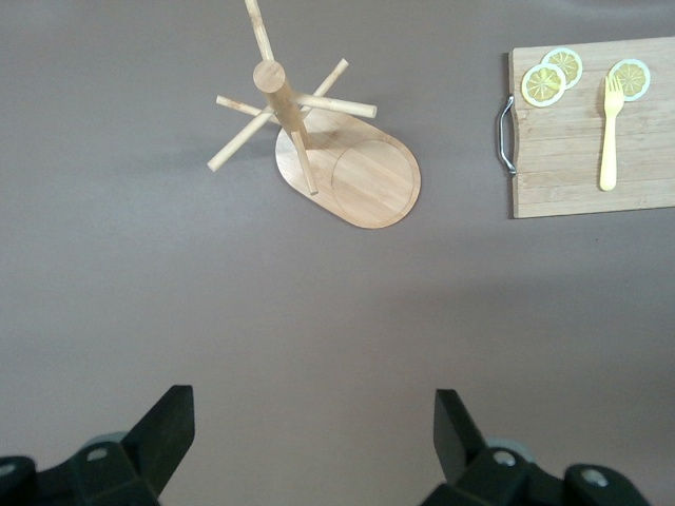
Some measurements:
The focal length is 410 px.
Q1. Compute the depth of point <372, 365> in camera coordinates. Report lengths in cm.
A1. 63 cm.

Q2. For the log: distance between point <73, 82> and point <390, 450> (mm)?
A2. 728 mm.

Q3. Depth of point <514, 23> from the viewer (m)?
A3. 0.58 m.

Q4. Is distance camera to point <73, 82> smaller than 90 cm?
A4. Yes.

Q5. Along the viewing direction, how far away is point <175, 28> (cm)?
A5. 58 cm.

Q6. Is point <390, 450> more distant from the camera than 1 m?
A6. No.

